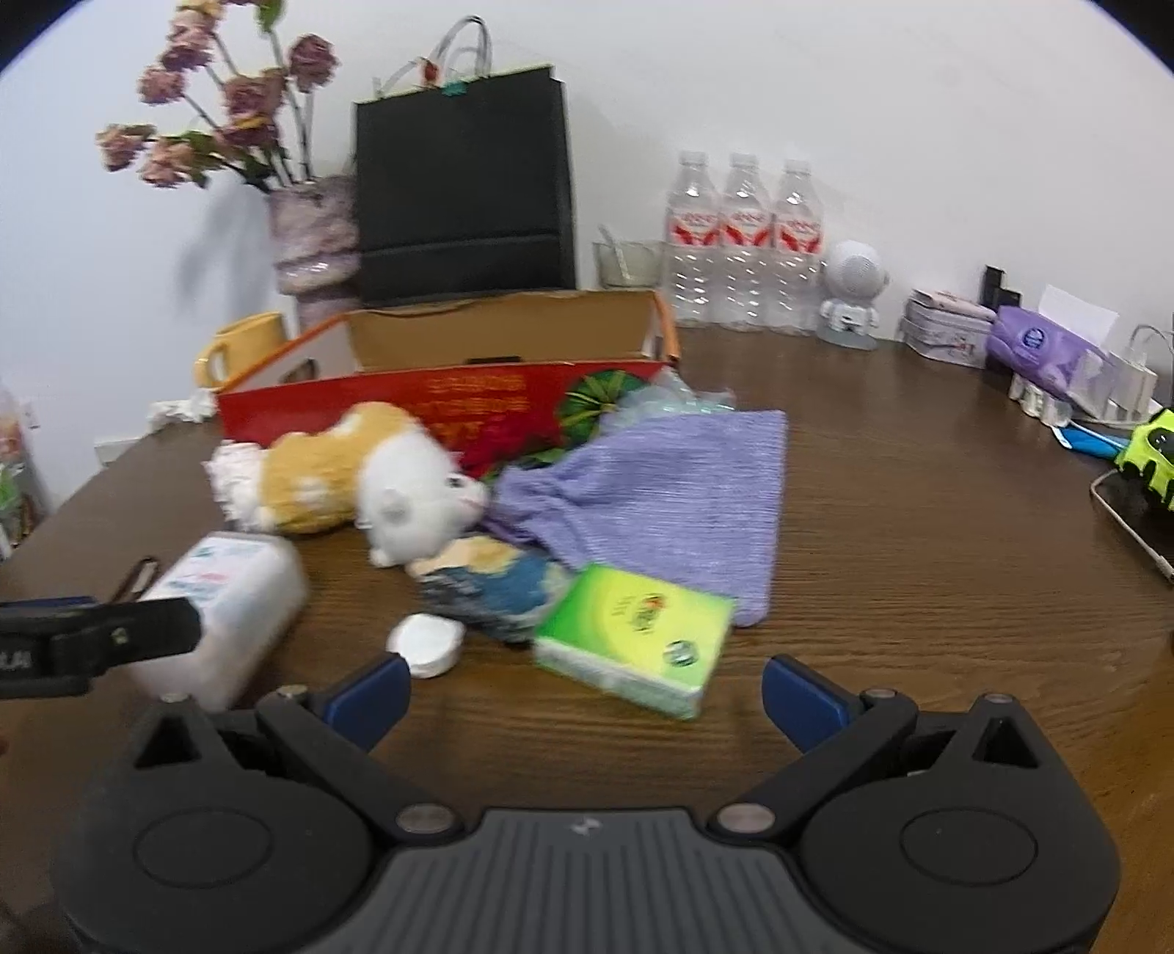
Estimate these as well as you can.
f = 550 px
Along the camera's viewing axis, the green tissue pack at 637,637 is 19.8 cm out.
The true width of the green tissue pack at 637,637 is 6.5 cm.
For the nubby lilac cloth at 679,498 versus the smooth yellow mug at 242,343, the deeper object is the smooth yellow mug.
